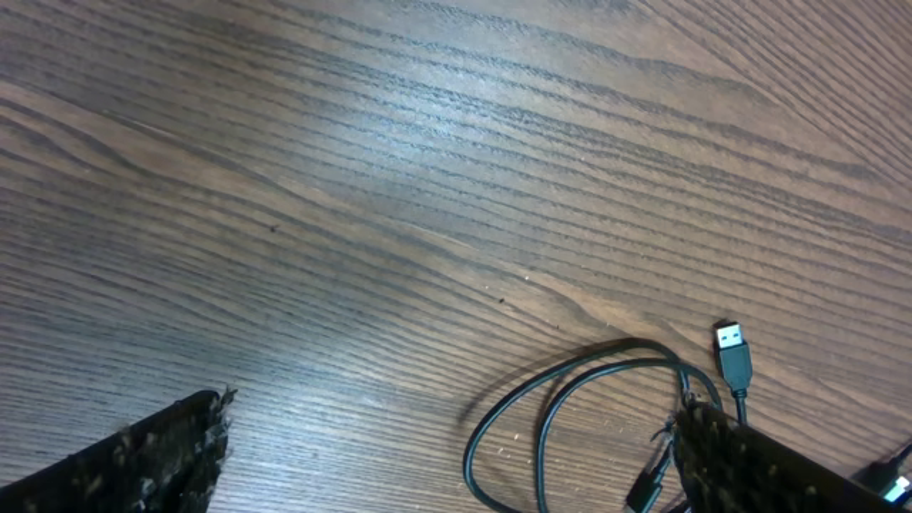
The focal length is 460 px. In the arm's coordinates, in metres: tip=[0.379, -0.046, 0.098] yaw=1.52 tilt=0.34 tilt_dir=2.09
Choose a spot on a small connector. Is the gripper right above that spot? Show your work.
Small connector: at (733, 351)
Where the gripper would land: (382, 270)
Offset right in the image ≈ 0.193 m
Offset up in the image ≈ -0.060 m
Image right, in the arm's axes = (cos(yaw), sin(yaw)) = (cos(1.52), sin(1.52)) = (0.051, 0.999)
Image up, in the arm's axes = (-sin(yaw), cos(yaw)) = (-0.999, 0.051)
Move = offset right · image right + offset up · image up = 0.193 · (0.051, 0.999) + (-0.060) · (-0.999, 0.051) = (0.070, 0.190) m
Target = tip + move = (0.379, -0.046) + (0.070, 0.190) = (0.449, 0.144) m
Distance to move = √(0.070² + 0.190²) = 0.202 m
Lined up (within 0.02 m)? 0.202 ≥ 0.02, so no
